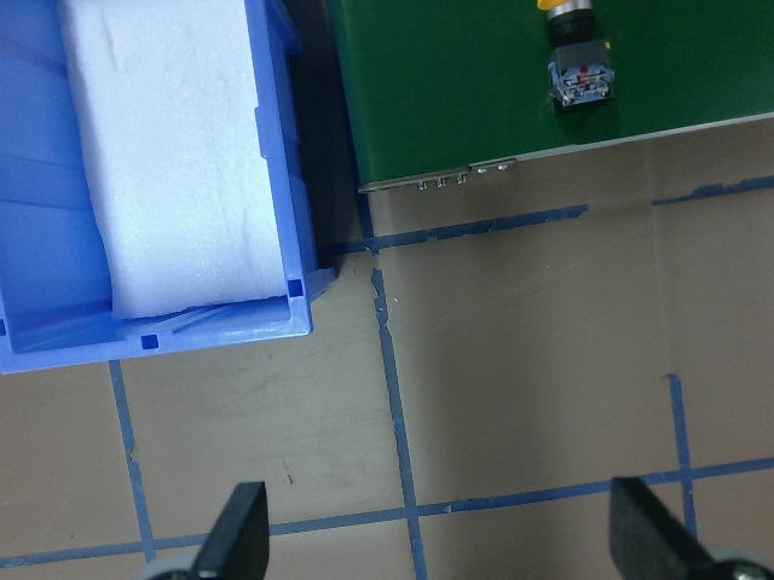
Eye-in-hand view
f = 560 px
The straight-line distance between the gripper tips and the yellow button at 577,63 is 12 in.
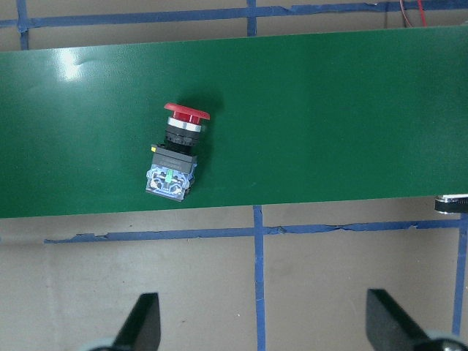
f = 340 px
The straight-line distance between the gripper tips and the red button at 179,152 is 6 in.
